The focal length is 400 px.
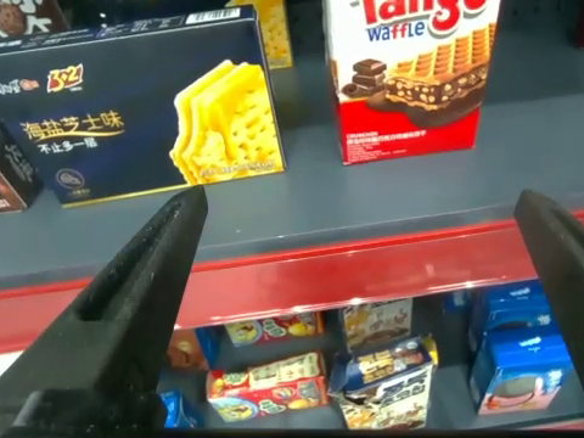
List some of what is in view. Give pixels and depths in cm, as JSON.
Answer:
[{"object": "wafer box", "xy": [409, 73], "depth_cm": 24.0}, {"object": "cracker box", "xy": [135, 116], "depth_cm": 25.4}]

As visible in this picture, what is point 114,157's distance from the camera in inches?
10.80

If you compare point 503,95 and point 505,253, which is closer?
point 505,253

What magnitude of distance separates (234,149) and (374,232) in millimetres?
110

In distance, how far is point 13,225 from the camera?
0.980 ft

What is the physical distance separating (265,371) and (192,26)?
17.37 inches

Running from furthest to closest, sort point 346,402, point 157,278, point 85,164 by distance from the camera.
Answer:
point 346,402 > point 85,164 > point 157,278

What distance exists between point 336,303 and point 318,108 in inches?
7.13

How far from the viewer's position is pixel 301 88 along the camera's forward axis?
38.2cm

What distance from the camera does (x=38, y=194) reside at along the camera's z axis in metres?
0.320

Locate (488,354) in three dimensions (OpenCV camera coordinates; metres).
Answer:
(0.242, 0.167, 0.467)

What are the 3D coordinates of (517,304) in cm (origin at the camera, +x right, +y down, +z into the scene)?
(29.1, 11.0, 48.6)

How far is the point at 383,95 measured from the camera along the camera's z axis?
249mm

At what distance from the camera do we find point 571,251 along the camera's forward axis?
0.090 metres

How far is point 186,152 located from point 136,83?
0.052 metres

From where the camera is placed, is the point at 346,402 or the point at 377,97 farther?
the point at 346,402

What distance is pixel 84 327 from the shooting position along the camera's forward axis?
7.8 cm

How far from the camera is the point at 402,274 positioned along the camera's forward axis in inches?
9.59
